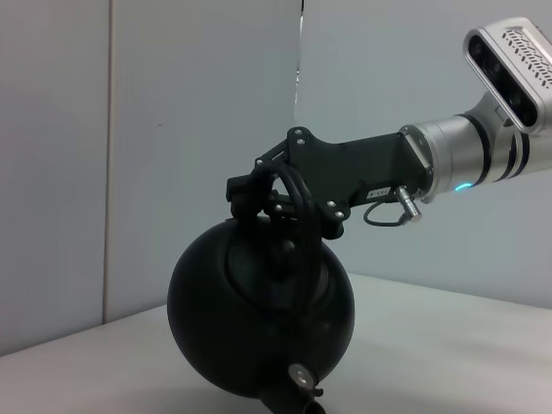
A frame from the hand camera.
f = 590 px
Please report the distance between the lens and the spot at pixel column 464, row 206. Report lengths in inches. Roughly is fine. 33 inches.
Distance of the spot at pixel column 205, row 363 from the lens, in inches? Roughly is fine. 14 inches.
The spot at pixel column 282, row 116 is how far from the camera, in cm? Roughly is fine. 89 centimetres.
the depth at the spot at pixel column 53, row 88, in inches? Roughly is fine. 21 inches.
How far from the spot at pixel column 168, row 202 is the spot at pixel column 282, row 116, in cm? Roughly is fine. 28 centimetres.
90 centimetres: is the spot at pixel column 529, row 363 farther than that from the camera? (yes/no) No.
